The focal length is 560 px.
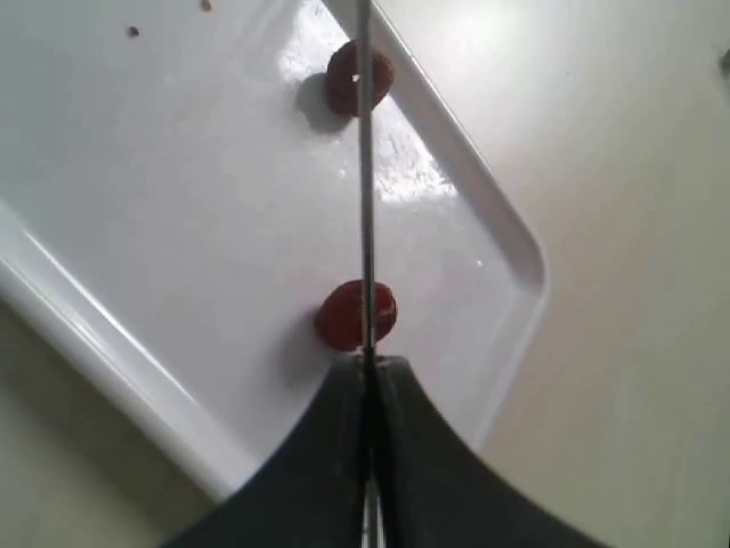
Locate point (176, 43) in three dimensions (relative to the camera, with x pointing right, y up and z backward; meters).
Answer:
(-0.065, 0.072, -0.198)

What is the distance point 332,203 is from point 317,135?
2.9 centimetres

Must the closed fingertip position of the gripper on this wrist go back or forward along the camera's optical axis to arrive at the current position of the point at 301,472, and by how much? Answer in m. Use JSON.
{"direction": "back", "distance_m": 0.045}

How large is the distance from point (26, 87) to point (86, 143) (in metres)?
0.021

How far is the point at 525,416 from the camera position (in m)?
0.270

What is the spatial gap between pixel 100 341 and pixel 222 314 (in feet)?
0.129

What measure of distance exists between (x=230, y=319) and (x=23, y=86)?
92 mm

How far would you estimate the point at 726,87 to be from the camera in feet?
1.901

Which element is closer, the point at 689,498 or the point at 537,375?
the point at 537,375

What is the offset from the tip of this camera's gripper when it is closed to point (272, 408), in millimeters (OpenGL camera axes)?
(-32, -22, -69)

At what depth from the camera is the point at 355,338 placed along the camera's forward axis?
197 mm

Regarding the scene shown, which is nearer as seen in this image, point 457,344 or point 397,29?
point 457,344

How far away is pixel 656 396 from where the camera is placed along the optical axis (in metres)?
0.349

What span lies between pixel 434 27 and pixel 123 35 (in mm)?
167

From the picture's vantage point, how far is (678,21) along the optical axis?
53.6cm

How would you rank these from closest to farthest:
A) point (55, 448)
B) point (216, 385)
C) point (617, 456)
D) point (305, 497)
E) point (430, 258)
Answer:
point (305, 497)
point (55, 448)
point (216, 385)
point (430, 258)
point (617, 456)

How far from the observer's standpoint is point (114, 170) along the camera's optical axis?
0.175m

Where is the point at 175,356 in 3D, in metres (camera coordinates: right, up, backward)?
(-0.058, -0.033, -0.173)

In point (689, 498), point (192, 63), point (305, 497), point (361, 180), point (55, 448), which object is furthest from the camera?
point (689, 498)

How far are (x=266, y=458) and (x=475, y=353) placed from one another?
0.112 meters

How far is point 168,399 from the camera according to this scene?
165 millimetres

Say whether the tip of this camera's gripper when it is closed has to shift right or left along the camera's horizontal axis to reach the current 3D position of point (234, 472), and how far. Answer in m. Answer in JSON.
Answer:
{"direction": "left", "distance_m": 0.041}

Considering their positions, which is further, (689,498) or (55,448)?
(689,498)

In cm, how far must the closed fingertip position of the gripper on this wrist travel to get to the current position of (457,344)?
13.7

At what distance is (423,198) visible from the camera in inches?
10.19

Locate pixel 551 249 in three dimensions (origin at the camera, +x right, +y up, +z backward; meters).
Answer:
(0.106, -0.001, -0.317)

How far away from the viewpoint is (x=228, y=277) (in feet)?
0.622
